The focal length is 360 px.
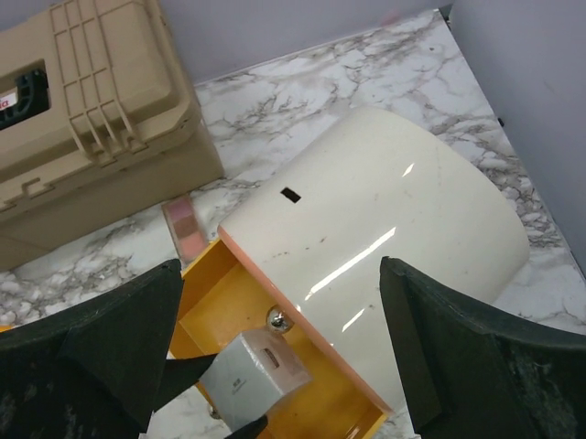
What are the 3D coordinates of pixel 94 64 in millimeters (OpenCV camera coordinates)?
(-225, -176, 396)

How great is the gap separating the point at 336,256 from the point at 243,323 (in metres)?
0.192

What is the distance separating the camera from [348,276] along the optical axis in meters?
0.242

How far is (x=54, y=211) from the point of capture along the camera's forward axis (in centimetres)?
47.4

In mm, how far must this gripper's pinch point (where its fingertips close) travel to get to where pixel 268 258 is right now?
106

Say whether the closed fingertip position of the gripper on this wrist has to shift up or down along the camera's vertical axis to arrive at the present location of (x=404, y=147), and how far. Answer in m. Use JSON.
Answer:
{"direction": "up", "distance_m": 0.075}

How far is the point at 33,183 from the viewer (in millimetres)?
397

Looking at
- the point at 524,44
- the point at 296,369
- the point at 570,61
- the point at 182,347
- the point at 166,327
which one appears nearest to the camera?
the point at 166,327

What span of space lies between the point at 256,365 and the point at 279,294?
5.9cm

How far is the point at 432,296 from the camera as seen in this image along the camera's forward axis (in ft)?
0.326

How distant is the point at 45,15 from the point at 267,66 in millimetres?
326

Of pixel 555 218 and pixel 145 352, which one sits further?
pixel 555 218

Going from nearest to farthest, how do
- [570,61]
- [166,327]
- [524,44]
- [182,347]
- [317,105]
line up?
1. [166,327]
2. [182,347]
3. [570,61]
4. [524,44]
5. [317,105]

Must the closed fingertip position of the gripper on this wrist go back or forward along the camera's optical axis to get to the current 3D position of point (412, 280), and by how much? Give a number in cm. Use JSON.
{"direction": "back", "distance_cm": 3.4}

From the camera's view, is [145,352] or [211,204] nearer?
[145,352]

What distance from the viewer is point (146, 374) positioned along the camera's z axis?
0.114m

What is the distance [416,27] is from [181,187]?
48.0 centimetres

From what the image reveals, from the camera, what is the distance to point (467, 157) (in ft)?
1.712

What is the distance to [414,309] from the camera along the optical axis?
109 millimetres

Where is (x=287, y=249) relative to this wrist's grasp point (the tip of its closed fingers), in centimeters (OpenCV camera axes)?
(0.0, 0.0, 10.5)

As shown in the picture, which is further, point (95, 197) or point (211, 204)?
point (211, 204)

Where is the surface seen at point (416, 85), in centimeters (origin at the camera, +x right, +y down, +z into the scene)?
(19.4, -22.0, 57.5)

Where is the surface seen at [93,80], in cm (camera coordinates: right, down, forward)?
(-21.9, -15.4, 38.5)

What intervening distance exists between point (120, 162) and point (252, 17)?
33.0cm

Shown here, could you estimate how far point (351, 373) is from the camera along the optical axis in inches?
9.21

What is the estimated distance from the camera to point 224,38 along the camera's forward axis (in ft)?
1.927

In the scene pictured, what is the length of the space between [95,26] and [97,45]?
1.24 inches
